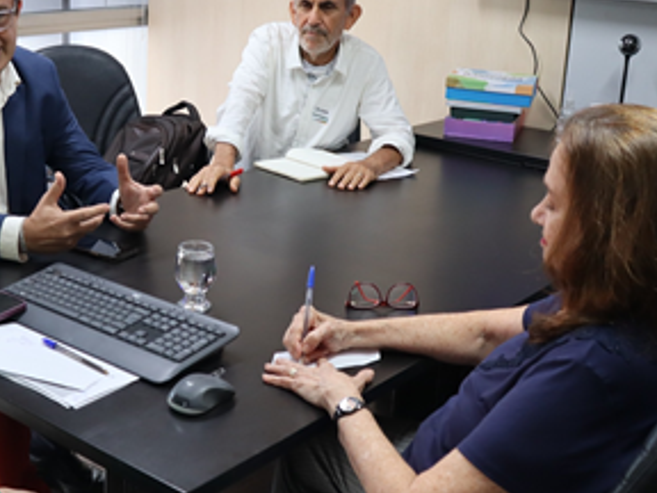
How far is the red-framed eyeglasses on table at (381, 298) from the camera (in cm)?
186.9
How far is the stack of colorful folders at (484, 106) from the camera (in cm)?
343.4
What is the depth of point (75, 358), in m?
1.573
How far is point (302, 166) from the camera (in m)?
2.855
